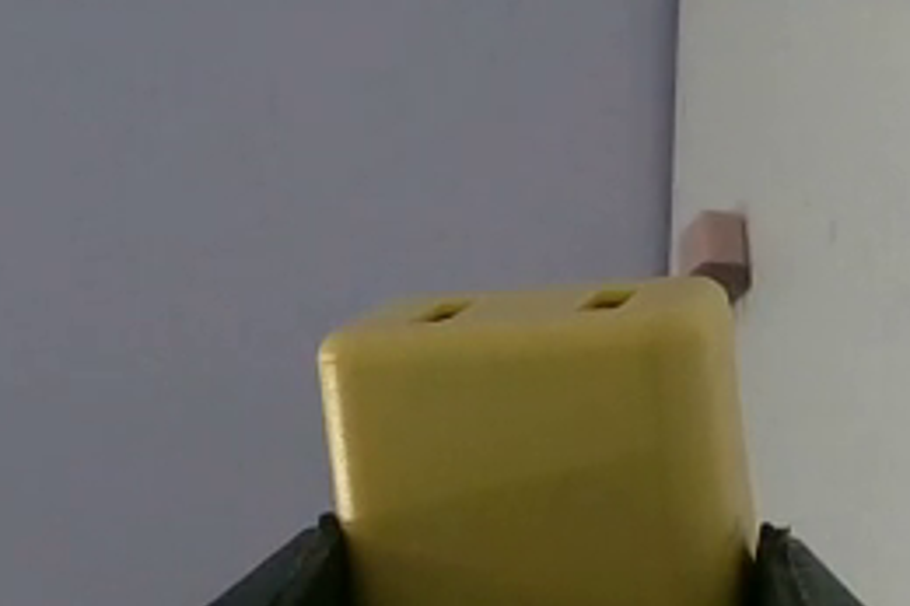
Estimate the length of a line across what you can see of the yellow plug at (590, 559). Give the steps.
Physical span ≈ 4.0 cm
Edges: (354, 586), (754, 541)
Span in pixels = √((754 - 354)² + (586 - 541)²) = 403 px
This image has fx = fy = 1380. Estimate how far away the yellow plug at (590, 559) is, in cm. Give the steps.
Distance from the camera = focal length × physical span / span in pixels = 1380 × 4.0 / 403 = 13.7 cm
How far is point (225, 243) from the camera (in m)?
0.802
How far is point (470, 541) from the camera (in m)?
0.135
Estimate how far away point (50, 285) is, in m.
0.772
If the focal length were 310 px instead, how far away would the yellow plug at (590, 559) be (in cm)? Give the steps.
Distance from the camera = focal length × physical span / span in pixels = 310 × 4.0 / 403 = 3.1 cm
